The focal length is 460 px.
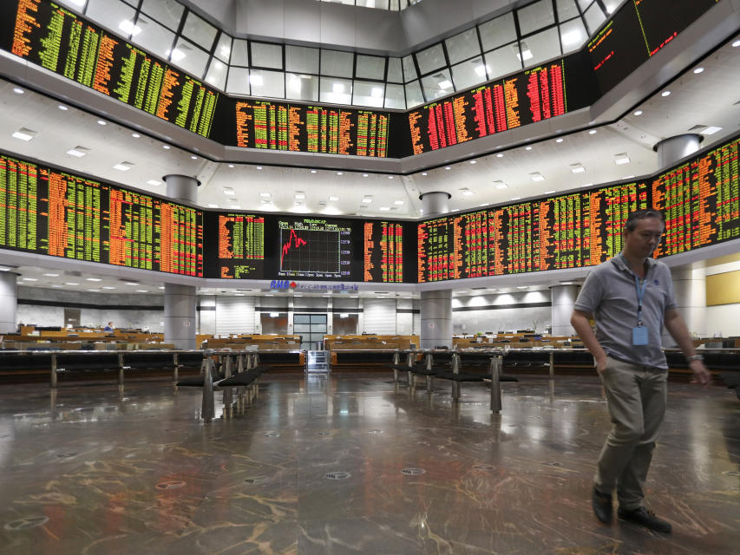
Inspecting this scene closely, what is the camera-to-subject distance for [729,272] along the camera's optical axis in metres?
13.6

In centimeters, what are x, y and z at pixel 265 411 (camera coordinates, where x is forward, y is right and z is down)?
(594, -134, 172)

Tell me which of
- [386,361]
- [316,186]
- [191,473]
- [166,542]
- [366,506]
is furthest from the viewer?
[316,186]

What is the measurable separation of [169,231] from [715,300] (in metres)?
16.7

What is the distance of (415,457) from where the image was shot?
3547 mm

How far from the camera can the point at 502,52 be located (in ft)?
46.4

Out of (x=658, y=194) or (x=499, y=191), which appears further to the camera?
(x=499, y=191)

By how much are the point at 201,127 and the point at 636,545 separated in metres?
13.9

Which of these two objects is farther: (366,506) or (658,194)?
(658,194)

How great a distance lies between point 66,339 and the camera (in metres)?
11.7

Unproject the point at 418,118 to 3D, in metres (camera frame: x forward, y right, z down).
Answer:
(14.29, 1.52, -4.96)

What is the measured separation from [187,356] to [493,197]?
12362 mm

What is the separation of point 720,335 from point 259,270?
45.1 ft

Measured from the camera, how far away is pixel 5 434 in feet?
14.8

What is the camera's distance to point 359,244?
15.1m

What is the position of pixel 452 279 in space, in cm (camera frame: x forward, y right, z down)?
(1448, 262, 7)

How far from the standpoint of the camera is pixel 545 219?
13.0 meters

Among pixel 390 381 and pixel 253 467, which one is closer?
pixel 253 467

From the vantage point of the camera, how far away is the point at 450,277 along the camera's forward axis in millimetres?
14508

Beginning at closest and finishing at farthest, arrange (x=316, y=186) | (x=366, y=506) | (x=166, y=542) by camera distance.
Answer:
(x=166, y=542) < (x=366, y=506) < (x=316, y=186)

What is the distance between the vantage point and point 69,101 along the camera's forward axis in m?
10.5

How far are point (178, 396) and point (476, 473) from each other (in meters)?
6.08

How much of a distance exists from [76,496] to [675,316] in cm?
345
